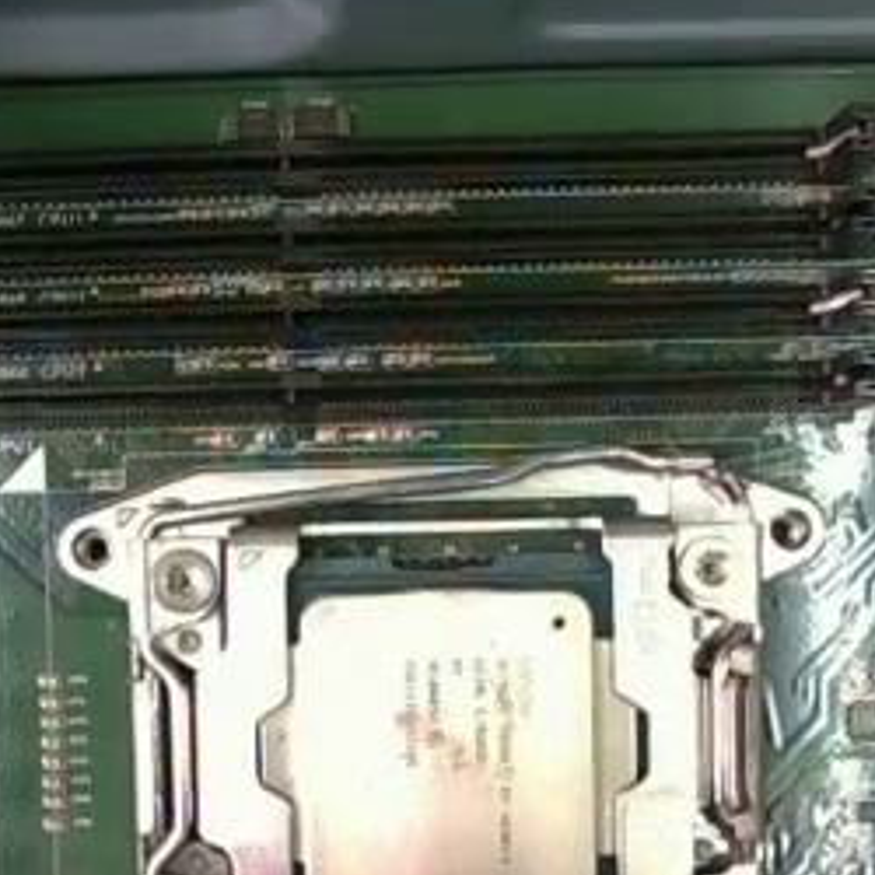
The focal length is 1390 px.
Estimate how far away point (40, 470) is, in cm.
18.9
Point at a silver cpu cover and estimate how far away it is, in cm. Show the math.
Position in the image: (463, 743)
Endpoints: (138, 750), (757, 730)
Span in pixels = √((757 − 138)² + (750 − 730)²) = 619 px
True span ≈ 8.2 cm
Distance = focal length × true span / span in pixels = 1390 × 8.2 / 619 = 18.4 cm
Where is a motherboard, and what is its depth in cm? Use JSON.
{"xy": [705, 575], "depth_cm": 18.3}
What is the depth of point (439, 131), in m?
0.185
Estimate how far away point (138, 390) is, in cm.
18.6
